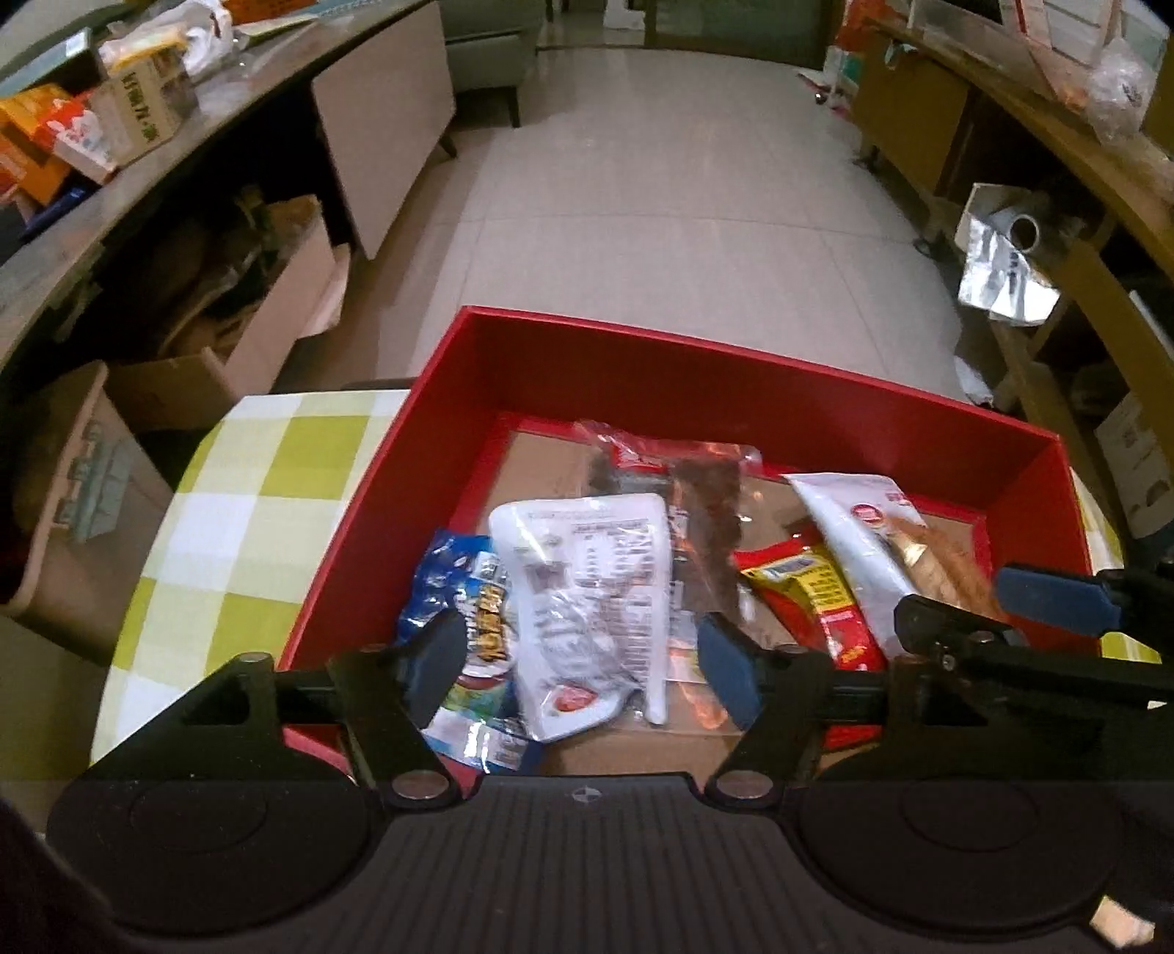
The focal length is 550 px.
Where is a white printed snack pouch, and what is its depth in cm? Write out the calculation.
Location: (585, 564)
Opposite edges: (574, 499), (608, 719)
Apparent size = √((608 - 574)² + (719 - 499)²) = 223 px
Physical size ≈ 8.2 cm
Depth = focal length × physical size / apparent size = 550 × 8.2 / 223 = 20.2 cm
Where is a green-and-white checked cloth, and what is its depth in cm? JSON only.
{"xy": [266, 488], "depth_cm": 25.9}
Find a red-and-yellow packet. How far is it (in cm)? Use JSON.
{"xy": [797, 577], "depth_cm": 19.3}
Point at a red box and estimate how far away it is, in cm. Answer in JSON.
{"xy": [503, 372], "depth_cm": 24.6}
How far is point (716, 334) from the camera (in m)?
0.684
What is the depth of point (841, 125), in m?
1.146
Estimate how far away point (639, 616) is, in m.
0.196
